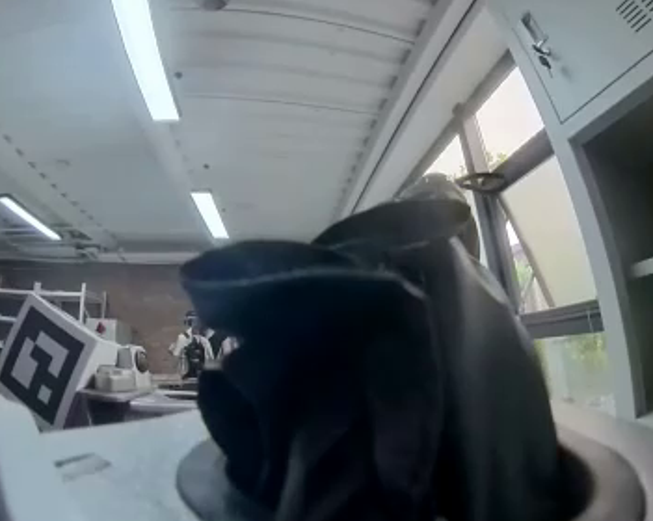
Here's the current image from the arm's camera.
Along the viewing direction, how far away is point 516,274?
1275 millimeters
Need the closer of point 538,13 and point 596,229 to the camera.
point 596,229
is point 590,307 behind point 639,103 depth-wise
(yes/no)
yes
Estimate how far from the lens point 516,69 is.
1197 millimeters
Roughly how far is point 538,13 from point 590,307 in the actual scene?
1044 millimeters
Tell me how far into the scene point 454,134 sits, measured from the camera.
1877 millimeters
